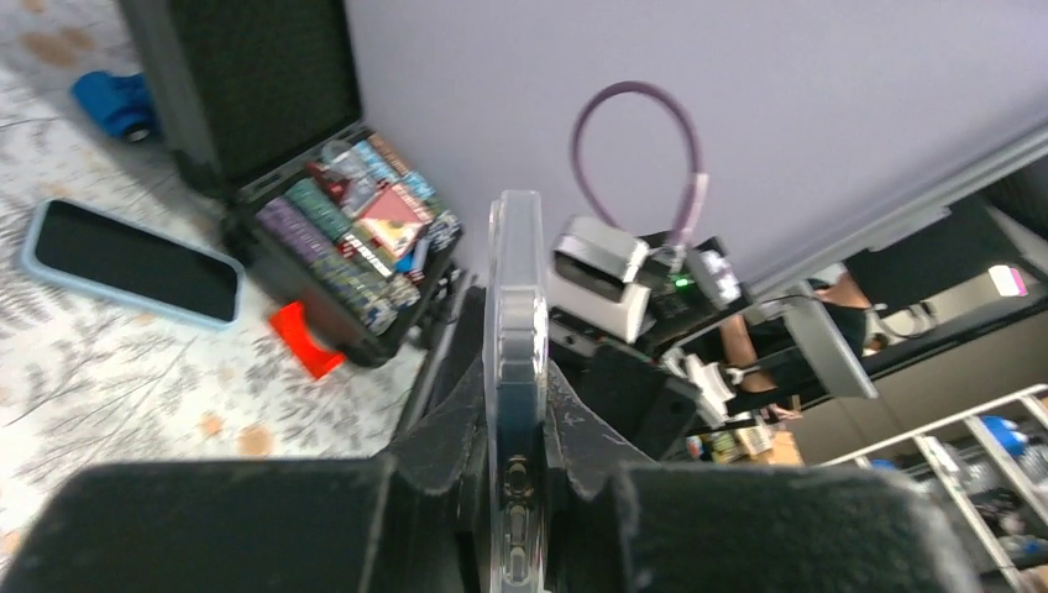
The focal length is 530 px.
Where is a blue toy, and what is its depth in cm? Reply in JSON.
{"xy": [110, 95], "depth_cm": 46.7}
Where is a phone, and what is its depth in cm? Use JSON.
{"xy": [93, 253], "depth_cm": 40.5}
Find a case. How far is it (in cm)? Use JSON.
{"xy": [245, 61], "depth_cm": 51.4}
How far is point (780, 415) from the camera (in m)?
3.766
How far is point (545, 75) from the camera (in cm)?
71.2
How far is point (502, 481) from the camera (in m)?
0.101
